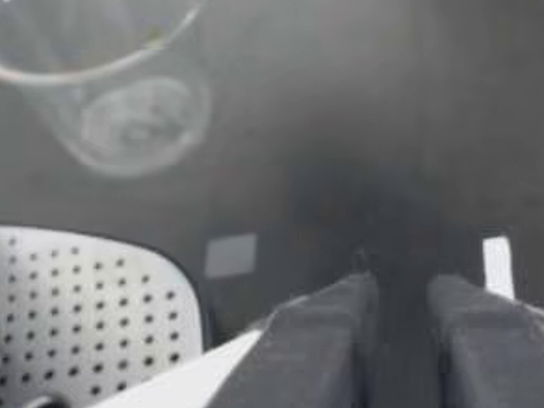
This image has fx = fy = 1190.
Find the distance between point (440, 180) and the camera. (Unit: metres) Looks like 0.474 m.
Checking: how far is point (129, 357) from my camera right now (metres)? It's 0.427 m away.
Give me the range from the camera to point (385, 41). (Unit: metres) 0.531 m or so.
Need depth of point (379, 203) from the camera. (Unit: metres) 0.475 m, roughly.
